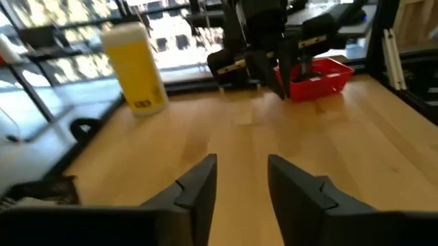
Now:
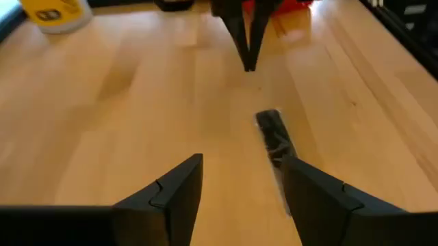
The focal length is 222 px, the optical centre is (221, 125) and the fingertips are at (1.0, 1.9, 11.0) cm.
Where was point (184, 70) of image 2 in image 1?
[245, 143]
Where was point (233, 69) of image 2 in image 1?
[284, 142]
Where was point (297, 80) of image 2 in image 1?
[341, 151]
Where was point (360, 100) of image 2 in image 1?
[399, 167]
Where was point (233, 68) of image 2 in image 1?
[284, 141]
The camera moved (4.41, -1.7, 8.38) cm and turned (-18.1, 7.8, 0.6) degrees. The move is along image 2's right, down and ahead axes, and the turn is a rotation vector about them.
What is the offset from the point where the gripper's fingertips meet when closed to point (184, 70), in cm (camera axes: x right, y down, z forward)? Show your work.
Same point in image 1: (245, 143)
Lens distortion: small
With the camera's turn undone = (245, 143) rotated by (18.1, -7.8, -0.6) degrees = (214, 72)
Shift in x = 214 - 184 = 30 px
Pixels from centre = 214 - 221 = -7 px
Depth = (focal length * move right - pixels from centre * move ahead) / shift = (222 * 4.41 - (-7) * 8.38) / 30 = (979.02 - (-58.66)) / 30 = 1037.68 / 30 = 34.6 cm
Right of the camera = (x - centre x) * depth / focal length = (184 - 221) * 34.6 / 222 = -5.8 cm
Down from the camera = (y - centre y) * depth / focal length = (70 - 125) * 34.6 / 222 = -8.6 cm
Offset = (right, down, depth) - fingertips = (-5.8, -8.6, 34.6) - (1.0, 1.9, 11.0) = (-6.8, -10.5, 23.6) cm
Between the fingers? no
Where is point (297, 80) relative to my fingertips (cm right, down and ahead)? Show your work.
Same point in image 1: (341, 151)
Lens distortion: small
With the camera's turn undone = (341, 151) rotated by (18.1, -7.8, -0.6) degrees = (305, 80)
Shift in x = 305 - 297 = 8 px, too small to triangulate
Depth ~ 31.3 cm
Right of the camera = (x - centre x) * depth / focal length = (297 - 221) * 31.3 / 222 = 10.7 cm
Down from the camera = (y - centre y) * depth / focal length = (80 - 125) * 31.3 / 222 = -6.3 cm
Offset = (right, down, depth) - fingertips = (10.7, -6.3, 31.3) - (1.0, 1.9, 11.0) = (9.7, -8.2, 20.3) cm
Between the fingers? no
